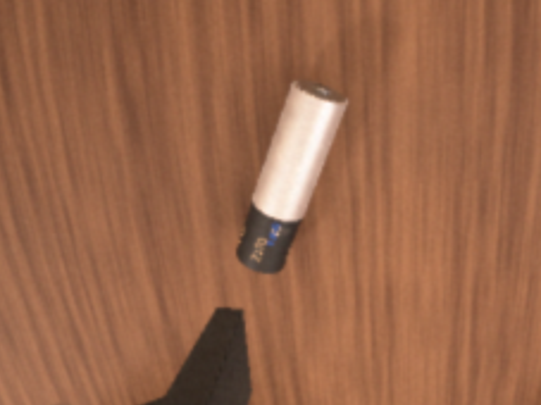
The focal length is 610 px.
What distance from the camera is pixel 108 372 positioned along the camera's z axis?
10.36 inches

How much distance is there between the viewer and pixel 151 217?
0.226m

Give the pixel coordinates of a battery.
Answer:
(289, 175)

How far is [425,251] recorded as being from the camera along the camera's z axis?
0.722ft

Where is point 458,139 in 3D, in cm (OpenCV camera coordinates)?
(6.4, -2.2, 20.0)

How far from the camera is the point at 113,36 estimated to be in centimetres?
19.8

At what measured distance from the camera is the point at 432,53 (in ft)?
0.619

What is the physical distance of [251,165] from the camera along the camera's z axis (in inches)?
8.38

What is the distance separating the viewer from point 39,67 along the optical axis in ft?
0.674

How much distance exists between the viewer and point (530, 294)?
224 millimetres
